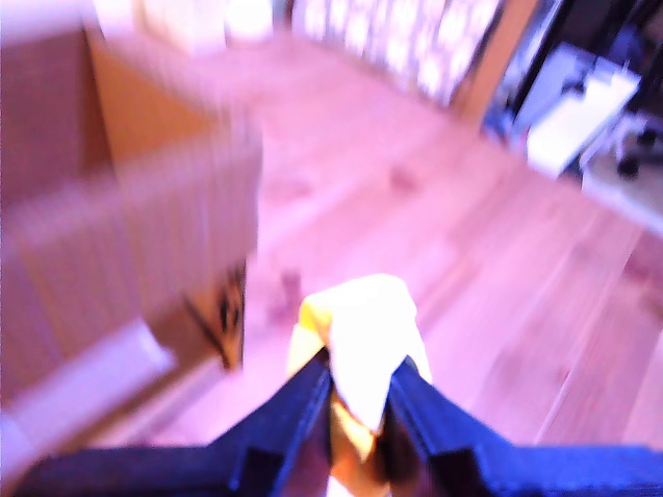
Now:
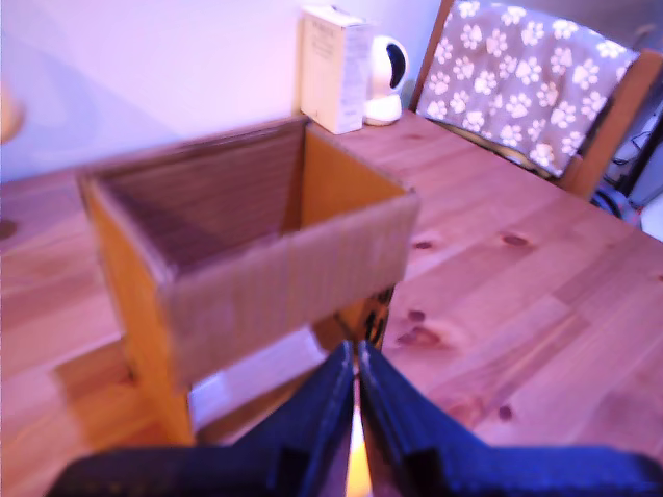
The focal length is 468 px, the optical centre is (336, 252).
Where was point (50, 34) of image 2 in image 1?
out of view
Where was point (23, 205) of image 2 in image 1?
out of view
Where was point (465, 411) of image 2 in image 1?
hidden
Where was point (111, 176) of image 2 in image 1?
out of view
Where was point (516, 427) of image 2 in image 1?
hidden
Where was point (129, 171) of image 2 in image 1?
out of view
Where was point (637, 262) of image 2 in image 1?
[526, 195]
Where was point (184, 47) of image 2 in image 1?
out of view
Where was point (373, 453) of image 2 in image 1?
on the gripper
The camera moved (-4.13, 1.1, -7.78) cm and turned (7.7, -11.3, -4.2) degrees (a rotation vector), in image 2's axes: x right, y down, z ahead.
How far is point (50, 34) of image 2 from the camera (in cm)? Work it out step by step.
Match in image 1: out of view, so can't triangulate
Depth by eye ≈ 47.3 cm
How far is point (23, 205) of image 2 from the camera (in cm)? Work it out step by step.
Match in image 1: out of view, so can't triangulate
Depth by eye ≈ 49.4 cm
